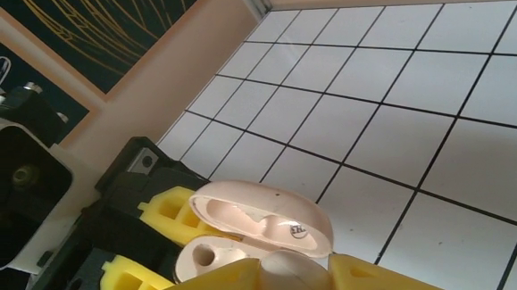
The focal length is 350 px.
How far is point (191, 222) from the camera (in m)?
0.142
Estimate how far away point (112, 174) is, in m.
0.172
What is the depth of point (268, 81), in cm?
62.8
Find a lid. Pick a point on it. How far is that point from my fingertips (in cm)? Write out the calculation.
Where the fingertips would meet: at (293, 275), depth ≈ 9.3 cm
Lid: at (230, 200), depth ≈ 11.8 cm
Ahead = object depth - fingertip depth = 11.8 - 9.3 = 2.5 cm
Right of the fingertips ≈ -2.0 cm
Down from the fingertips ≈ -1.6 cm
Straight-line distance = √(ahead² + right² + down²) = √(2.5² + (-2.0)² + (-1.6)²) = 3.6 cm
